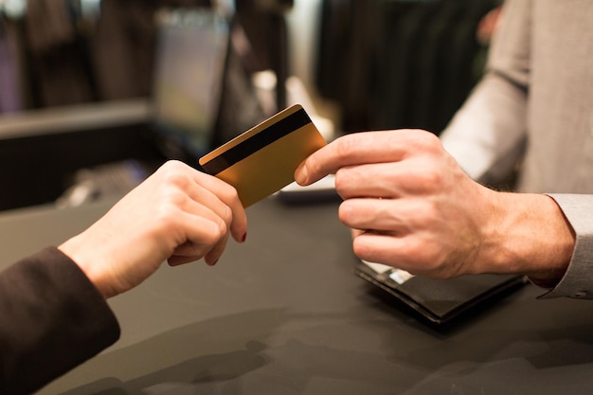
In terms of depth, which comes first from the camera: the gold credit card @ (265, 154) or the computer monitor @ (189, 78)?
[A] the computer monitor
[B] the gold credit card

B

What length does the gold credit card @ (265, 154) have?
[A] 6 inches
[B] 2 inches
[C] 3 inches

C

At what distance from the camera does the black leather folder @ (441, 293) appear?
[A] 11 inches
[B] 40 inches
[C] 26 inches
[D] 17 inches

C

